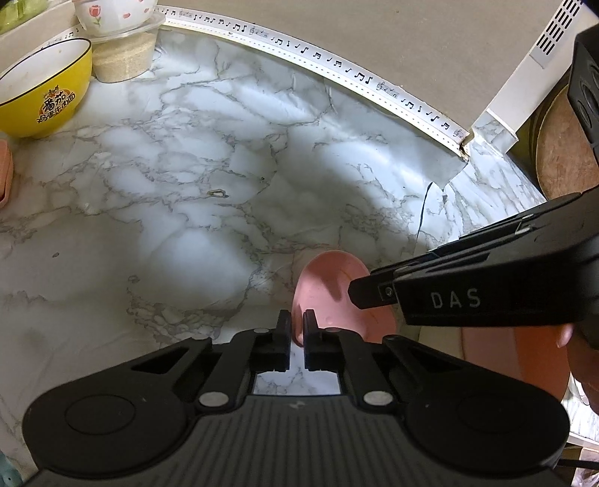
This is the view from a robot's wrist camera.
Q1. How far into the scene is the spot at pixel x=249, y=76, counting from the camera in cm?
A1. The distance from the camera to the spot at pixel x=249, y=76 is 27.5 centimetres.

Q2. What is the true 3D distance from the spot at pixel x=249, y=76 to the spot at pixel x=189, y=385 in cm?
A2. Measured point to point, the spot at pixel x=249, y=76 and the spot at pixel x=189, y=385 are 31.4 centimetres apart.

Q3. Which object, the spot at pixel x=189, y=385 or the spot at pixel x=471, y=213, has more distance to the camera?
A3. Of the spot at pixel x=189, y=385 and the spot at pixel x=471, y=213, the camera is farther from the spot at pixel x=471, y=213.

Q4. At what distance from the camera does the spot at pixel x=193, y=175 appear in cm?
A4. The distance from the camera to the spot at pixel x=193, y=175 is 20.9 centimetres.

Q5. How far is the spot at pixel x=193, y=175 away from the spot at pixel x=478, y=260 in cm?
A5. The real-world distance between the spot at pixel x=193, y=175 and the spot at pixel x=478, y=260 is approximately 20.3 centimetres.

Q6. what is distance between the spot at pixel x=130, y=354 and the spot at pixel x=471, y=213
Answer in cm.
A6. A straight line from the spot at pixel x=130, y=354 to the spot at pixel x=471, y=213 would be 35.7 centimetres long.

